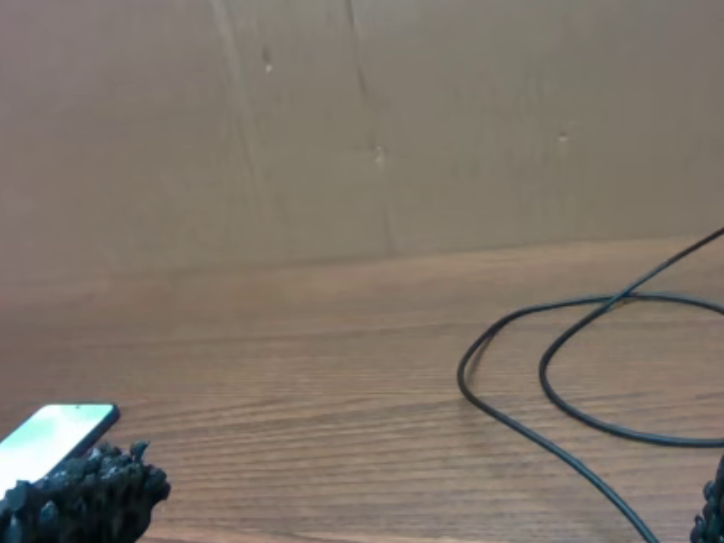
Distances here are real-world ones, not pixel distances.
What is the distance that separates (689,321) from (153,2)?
593 mm

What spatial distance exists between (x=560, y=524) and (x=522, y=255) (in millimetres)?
339

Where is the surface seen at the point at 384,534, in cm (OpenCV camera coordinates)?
(1.3, 14.3, 31.7)

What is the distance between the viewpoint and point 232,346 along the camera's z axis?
0.553 m

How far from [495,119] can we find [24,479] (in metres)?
0.487

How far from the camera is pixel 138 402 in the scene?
1.645 ft

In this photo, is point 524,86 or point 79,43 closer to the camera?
point 524,86

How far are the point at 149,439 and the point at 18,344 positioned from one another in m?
0.303

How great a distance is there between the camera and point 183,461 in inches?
16.48

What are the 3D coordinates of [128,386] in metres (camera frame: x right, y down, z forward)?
(-0.199, 0.099, 0.530)

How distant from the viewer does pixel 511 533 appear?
0.297m

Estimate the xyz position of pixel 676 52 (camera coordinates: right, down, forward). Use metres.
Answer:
(0.286, -0.199, 0.493)

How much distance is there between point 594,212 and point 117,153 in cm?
54.0

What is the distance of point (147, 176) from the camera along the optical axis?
2.320 feet

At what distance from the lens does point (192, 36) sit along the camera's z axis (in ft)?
2.038

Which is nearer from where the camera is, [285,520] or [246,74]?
[285,520]

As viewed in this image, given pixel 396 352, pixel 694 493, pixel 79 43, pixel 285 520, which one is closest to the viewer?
pixel 694 493

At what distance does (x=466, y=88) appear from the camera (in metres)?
0.562

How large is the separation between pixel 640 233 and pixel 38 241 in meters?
0.733

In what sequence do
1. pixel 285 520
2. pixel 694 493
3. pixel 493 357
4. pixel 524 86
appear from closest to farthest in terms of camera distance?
pixel 694 493 → pixel 285 520 → pixel 493 357 → pixel 524 86

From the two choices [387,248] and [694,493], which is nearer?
[694,493]

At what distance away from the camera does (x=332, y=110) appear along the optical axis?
2.006 ft

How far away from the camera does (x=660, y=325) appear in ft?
1.403
